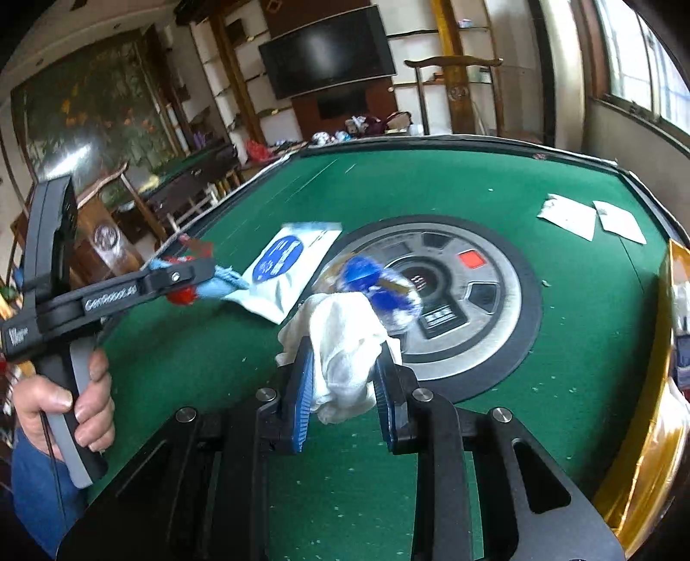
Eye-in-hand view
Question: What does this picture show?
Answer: A black gripper holds a white cloth over a green-topped game table with a round control panel in its centre, while a hand at the left holds another black gripping device, in a room with a television and wooden furniture.

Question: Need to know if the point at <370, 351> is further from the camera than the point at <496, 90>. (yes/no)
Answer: no

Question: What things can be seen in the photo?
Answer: Green table, round control panel, white cloth, packets, two grippers, a hand, wooden chairs, television, shelves, window.

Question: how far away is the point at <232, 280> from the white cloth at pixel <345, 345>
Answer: 15.4 cm

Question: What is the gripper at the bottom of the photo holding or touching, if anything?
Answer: A white cloth.

